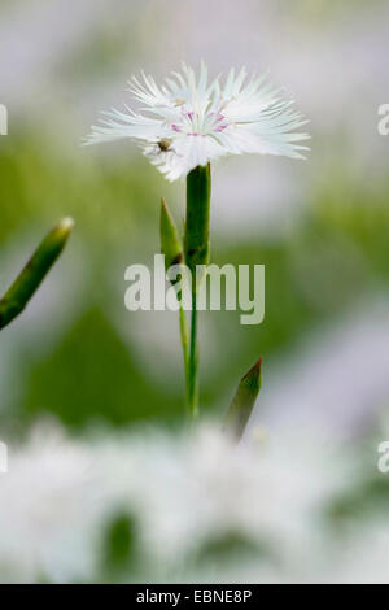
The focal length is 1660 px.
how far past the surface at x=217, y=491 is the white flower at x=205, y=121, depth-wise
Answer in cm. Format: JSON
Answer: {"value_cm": 5.0}
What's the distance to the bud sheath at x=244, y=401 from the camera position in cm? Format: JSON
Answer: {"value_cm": 22.3}
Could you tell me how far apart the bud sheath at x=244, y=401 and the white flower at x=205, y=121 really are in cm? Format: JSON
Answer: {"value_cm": 4.4}
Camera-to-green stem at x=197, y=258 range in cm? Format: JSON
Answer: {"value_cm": 25.2}
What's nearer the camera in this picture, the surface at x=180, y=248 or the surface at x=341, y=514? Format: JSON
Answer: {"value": "surface at x=341, y=514"}
